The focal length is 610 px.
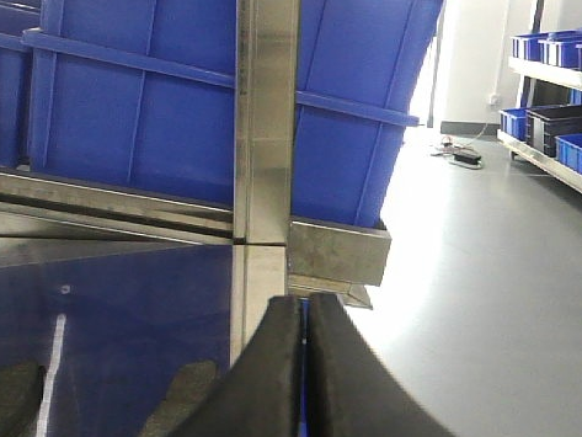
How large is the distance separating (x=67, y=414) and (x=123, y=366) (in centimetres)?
5.7

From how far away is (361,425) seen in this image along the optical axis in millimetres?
74

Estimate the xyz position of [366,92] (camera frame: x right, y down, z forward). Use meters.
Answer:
(0.091, -0.152, 0.725)

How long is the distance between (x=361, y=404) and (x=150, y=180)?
0.704m

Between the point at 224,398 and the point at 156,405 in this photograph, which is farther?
the point at 156,405

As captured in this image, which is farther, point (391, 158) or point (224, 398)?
point (391, 158)

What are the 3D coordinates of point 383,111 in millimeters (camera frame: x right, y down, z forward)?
(111, -129, 722)

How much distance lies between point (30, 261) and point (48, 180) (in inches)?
5.36

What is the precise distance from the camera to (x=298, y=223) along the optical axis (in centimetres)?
73.5

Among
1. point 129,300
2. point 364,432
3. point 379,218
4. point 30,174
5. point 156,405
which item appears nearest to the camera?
point 364,432

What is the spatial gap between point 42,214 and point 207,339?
30.5 centimetres

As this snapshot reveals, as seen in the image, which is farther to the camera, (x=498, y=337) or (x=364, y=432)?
(x=498, y=337)

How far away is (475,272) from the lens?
2.761 meters

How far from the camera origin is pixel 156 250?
2.128ft

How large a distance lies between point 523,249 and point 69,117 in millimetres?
2721

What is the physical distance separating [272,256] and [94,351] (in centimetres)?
23.5

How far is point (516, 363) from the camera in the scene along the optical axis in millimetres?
2102

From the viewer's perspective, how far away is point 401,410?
0.078m

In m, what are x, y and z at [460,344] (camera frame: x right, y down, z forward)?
(0.610, 0.451, 2.205)

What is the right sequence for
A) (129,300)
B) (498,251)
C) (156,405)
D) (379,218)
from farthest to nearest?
(498,251)
(379,218)
(129,300)
(156,405)

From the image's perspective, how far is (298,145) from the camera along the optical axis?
2.442ft

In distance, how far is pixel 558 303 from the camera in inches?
99.49

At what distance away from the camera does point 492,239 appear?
313.5 centimetres
